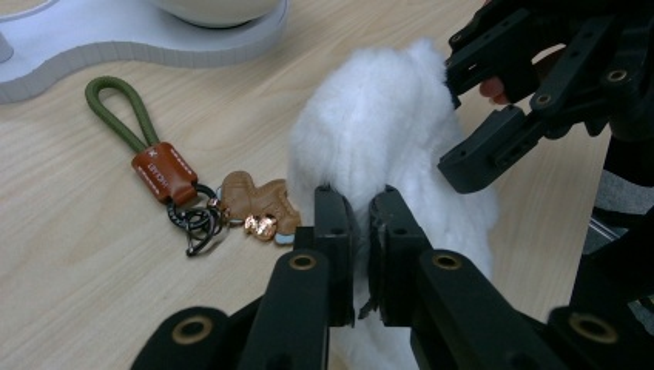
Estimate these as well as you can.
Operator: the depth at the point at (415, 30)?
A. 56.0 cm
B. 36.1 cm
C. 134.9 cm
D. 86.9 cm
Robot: B
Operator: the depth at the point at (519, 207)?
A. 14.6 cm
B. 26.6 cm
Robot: B
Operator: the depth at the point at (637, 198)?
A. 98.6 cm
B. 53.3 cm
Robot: A
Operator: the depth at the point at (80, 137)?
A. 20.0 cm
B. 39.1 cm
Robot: A
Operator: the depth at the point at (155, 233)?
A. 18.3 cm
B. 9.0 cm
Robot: A
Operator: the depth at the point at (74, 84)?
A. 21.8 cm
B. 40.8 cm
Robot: A
